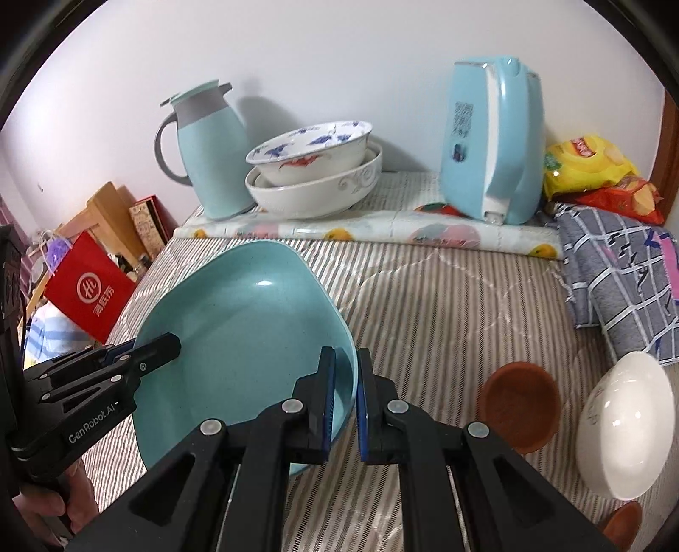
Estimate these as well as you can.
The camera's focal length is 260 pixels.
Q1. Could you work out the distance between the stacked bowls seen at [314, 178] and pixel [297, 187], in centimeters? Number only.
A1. 3.0

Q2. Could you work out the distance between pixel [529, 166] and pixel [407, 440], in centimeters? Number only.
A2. 30.3

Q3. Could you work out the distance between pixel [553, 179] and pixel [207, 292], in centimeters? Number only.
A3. 41.4

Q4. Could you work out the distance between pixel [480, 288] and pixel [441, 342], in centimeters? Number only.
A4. 7.6

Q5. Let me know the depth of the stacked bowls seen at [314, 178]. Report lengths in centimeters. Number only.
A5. 28.6

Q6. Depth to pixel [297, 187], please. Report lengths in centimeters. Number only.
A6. 26.9

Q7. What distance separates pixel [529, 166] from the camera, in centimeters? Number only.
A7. 21.6

